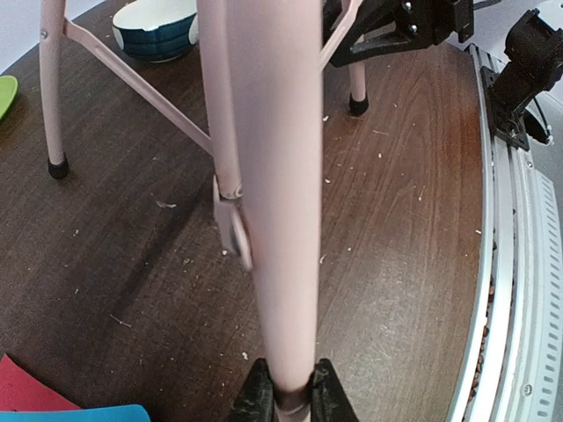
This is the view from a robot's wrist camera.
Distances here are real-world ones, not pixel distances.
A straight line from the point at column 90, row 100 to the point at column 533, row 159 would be 56.3 cm long.
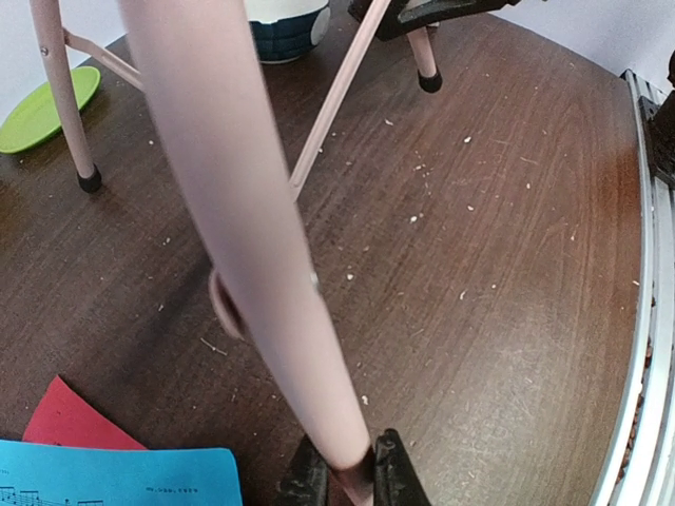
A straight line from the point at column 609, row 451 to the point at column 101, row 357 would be 31.9 cm long.
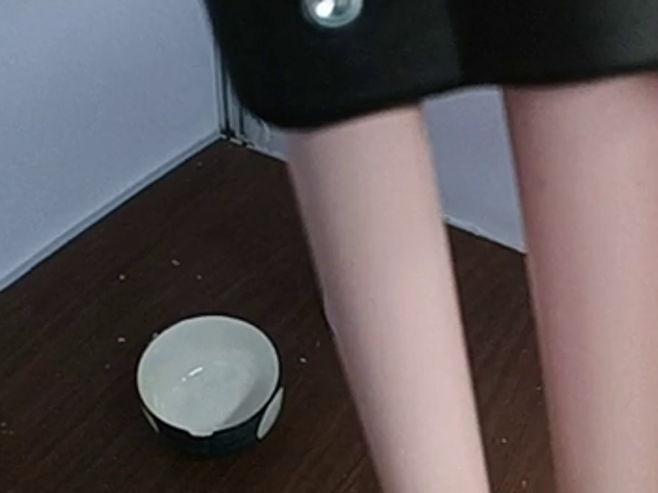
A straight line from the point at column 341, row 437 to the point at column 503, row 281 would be 24.8 cm long.
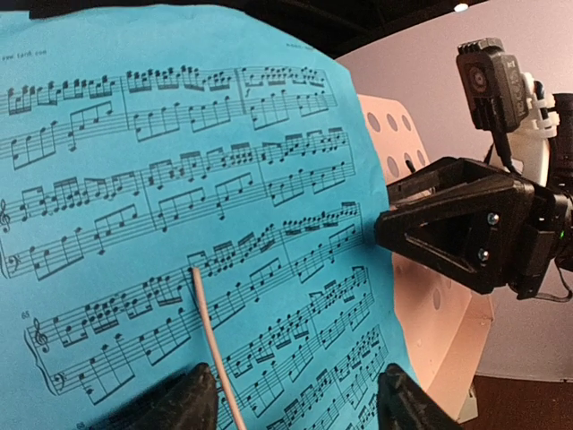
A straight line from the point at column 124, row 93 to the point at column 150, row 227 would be 5.4 cm long.
